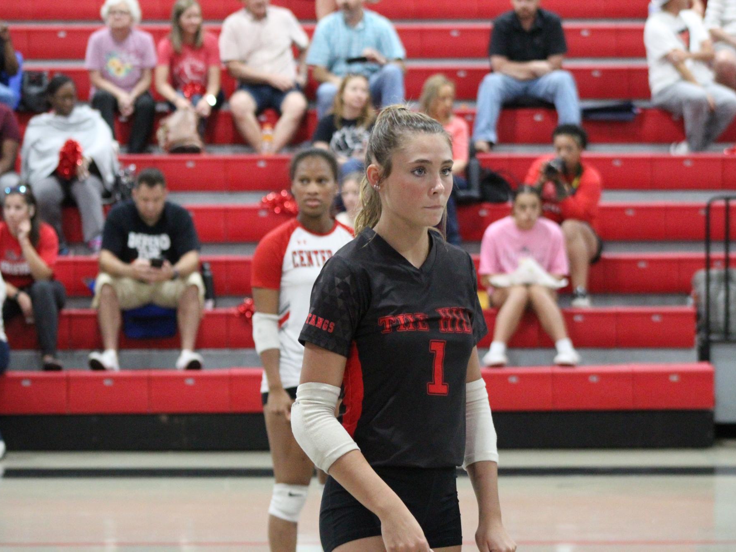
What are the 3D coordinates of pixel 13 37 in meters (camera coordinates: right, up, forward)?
(-3.17, 2.14, 18.39)

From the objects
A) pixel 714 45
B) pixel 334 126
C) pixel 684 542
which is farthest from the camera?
pixel 714 45

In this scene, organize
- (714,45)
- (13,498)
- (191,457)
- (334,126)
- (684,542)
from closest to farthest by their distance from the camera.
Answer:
1. (684,542)
2. (13,498)
3. (191,457)
4. (334,126)
5. (714,45)

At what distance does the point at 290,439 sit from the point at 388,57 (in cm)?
991

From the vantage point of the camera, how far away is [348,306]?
3627 mm

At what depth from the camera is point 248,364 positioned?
42.5ft

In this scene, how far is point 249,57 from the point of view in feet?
53.6

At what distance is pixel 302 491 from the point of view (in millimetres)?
6386

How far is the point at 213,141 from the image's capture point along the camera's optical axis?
54.5ft

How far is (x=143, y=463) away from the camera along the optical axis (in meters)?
11.2

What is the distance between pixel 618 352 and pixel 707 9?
568cm

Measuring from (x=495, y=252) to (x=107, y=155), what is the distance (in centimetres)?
323

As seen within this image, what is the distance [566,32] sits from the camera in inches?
734

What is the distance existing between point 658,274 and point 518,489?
173 inches

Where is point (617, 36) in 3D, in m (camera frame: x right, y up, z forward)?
(2.25, 2.16, 18.57)

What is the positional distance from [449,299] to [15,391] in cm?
851

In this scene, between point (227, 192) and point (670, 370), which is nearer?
point (670, 370)

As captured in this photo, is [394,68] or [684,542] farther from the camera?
[394,68]

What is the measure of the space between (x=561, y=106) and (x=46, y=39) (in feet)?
16.8

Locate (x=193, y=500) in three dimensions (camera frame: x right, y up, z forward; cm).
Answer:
(-81, -104, 957)

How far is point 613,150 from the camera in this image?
54.7 ft

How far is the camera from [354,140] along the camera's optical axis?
1423 cm

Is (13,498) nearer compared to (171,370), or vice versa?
(13,498)
